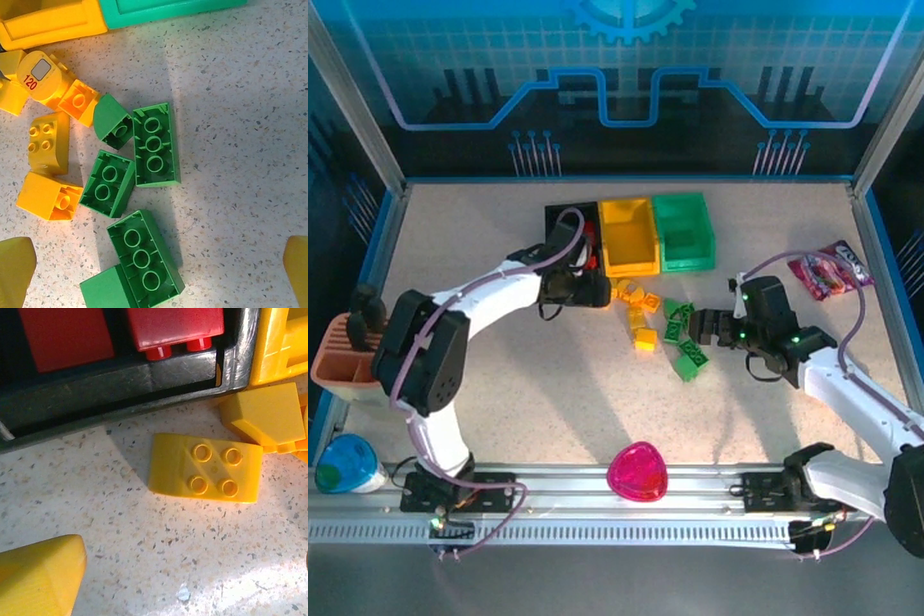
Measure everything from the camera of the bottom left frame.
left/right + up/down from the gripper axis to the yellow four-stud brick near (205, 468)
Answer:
right by 0.5 centimeters and up by 0.6 centimeters
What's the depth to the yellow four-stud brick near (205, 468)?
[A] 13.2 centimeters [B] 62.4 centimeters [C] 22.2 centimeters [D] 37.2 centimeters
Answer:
[A]
